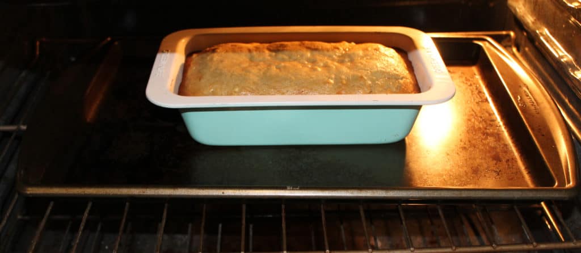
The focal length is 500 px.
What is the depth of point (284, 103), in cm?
42.0
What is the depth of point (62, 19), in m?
0.576
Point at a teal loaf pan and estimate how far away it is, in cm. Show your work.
Pixel: (299, 107)
Edges: (146, 93), (455, 91)
Size in pixels = sqrt((455 - 146)^2 + (93 - 91)^2) = 309 px
Real size ≈ 28.2 cm
Distance = focal length * real size / size in pixels = 500 * 28.2 / 309 = 45.6 cm
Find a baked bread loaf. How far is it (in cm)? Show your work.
Pixel: (297, 69)
Edges: (184, 71), (412, 69)
Size in pixels = sqrt((412 - 184)^2 + (71 - 69)^2) = 228 px
Real size ≈ 21.5 cm
Distance = focal length * real size / size in pixels = 500 * 21.5 / 228 = 47.1 cm
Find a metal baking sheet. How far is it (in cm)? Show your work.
Pixel: (412, 167)
Edges: (25, 143), (571, 138)
Size in pixels = sqrt((571 - 25)^2 + (143 - 138)^2) = 546 px
Real size ≈ 51.4 cm
Distance = focal length * real size / size in pixels = 500 * 51.4 / 546 = 47.1 cm
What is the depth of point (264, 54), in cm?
49.5
